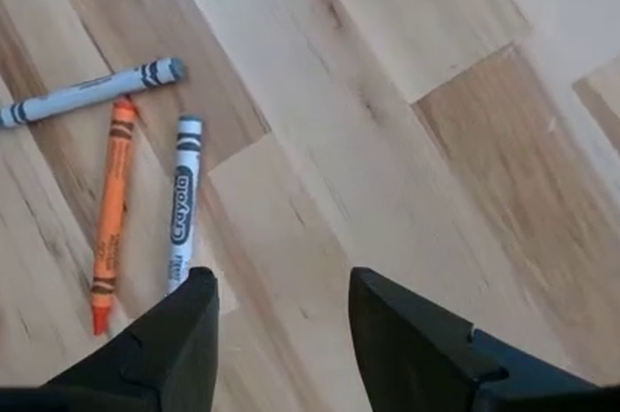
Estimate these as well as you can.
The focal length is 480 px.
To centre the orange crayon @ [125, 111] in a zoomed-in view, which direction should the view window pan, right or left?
left
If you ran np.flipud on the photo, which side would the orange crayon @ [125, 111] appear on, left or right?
left
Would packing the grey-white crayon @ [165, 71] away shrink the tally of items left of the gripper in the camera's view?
yes
